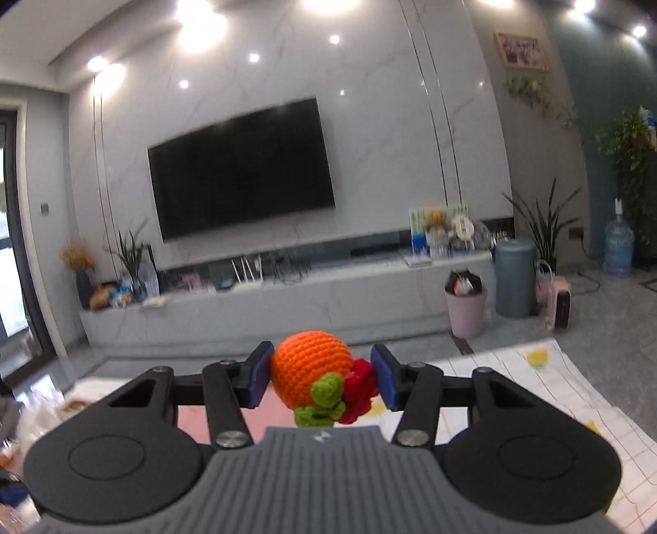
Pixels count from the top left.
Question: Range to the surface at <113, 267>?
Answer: Approx. 209 centimeters.

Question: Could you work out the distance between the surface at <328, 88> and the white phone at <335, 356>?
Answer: I don't see the white phone anywhere in the frame.

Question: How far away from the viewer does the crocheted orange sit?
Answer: Approx. 12 centimeters.

